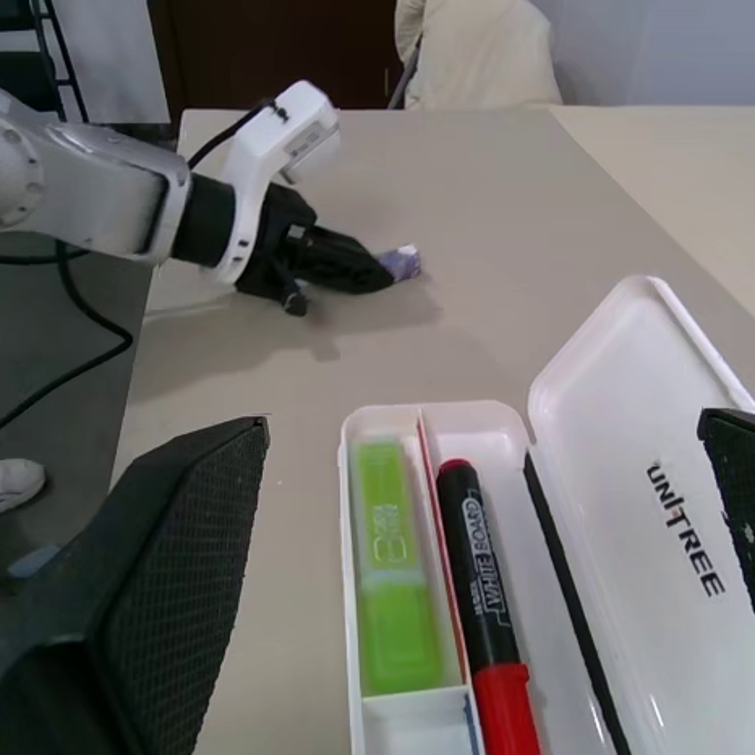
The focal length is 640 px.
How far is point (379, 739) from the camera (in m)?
0.22
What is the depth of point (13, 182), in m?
0.27
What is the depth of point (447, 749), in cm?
21.8
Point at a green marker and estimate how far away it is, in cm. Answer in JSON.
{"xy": [396, 608], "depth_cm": 23.8}
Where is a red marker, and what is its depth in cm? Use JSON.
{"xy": [499, 673], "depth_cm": 22.1}
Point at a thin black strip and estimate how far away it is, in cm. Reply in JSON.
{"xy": [582, 631], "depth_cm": 24.5}
